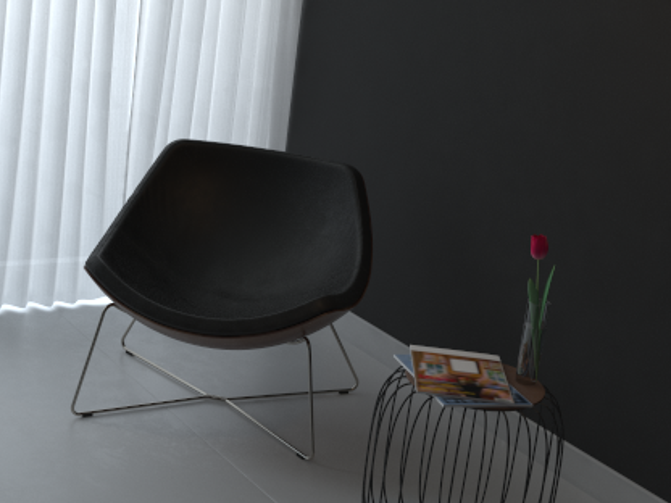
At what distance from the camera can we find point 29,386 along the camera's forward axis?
4093 millimetres

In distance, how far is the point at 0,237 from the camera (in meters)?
4.58

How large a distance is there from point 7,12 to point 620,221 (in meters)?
2.00

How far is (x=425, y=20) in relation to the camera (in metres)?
4.39

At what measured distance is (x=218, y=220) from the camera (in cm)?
432

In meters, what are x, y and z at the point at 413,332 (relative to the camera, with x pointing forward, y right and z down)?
(4.52, 0.24, 0.26)

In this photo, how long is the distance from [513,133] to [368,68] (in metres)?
0.75

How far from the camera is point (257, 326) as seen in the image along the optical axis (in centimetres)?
370

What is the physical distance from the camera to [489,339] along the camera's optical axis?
421 centimetres

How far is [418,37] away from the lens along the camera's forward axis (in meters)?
4.42

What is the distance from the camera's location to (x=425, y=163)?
4424 millimetres

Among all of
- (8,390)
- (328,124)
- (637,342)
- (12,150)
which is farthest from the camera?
(328,124)

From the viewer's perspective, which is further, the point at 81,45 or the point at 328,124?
the point at 328,124

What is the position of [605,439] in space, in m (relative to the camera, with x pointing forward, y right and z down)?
(3.84, 0.71, 0.50)

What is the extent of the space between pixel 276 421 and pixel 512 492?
70cm

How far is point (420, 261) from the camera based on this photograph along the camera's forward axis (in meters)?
4.47

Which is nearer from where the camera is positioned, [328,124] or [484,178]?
[484,178]

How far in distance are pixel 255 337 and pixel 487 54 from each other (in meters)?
1.11

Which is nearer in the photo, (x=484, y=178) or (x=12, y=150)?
(x=484, y=178)

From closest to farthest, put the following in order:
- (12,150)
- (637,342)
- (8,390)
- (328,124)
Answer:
(637,342) → (8,390) → (12,150) → (328,124)

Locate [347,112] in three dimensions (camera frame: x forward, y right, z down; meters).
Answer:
(4.76, 0.04, -0.47)

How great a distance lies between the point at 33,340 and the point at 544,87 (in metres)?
1.76

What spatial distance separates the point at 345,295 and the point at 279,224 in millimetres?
538
